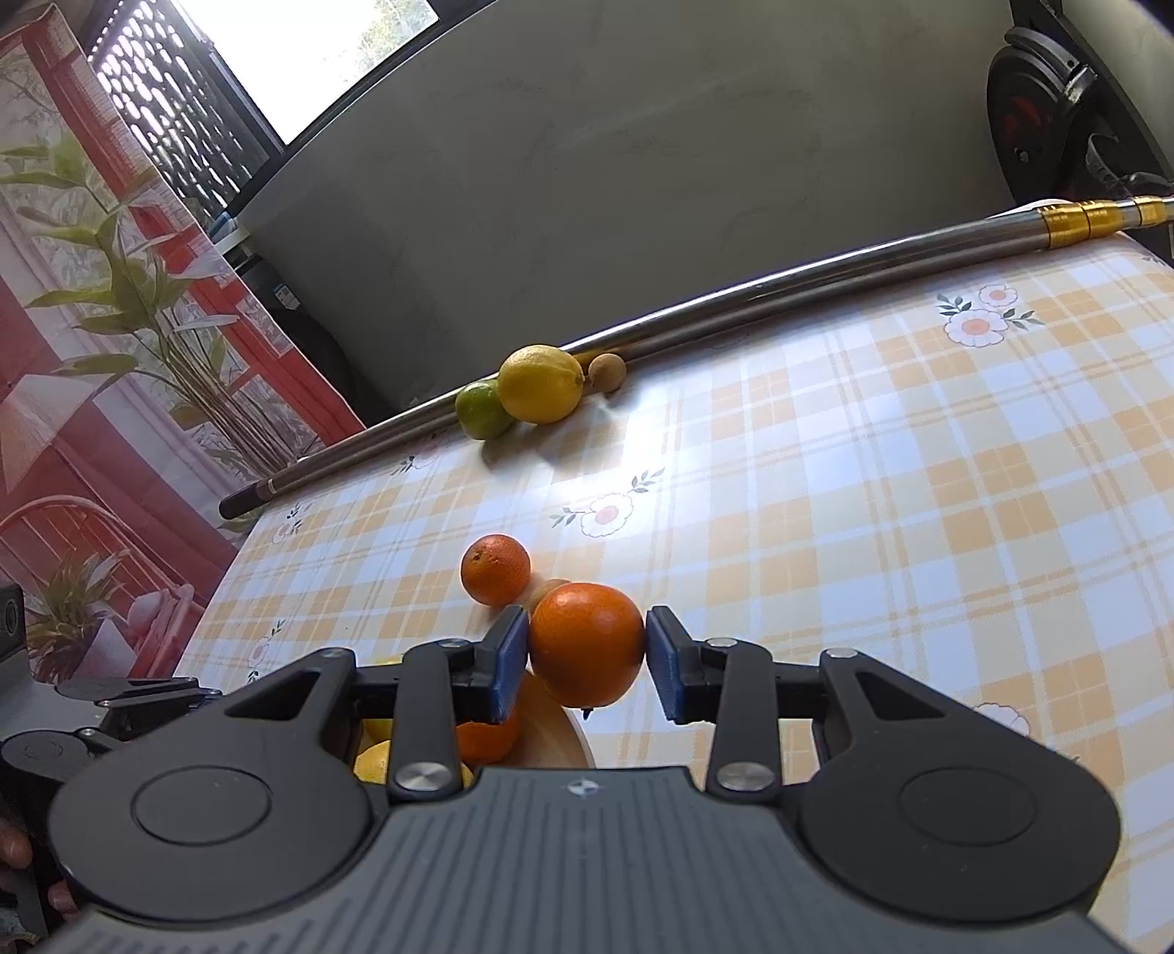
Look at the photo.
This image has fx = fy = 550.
(1) Pulled directly away from the camera, would the orange @ x=585, y=630 lead the way ahead of the small round brown fruit @ x=605, y=372?
Solution: No
(2) If a depth cutoff kept only the closer of the small round brown fruit @ x=605, y=372 and the orange @ x=585, y=630, would the small round brown fruit @ x=605, y=372 be kept?
Solution: No
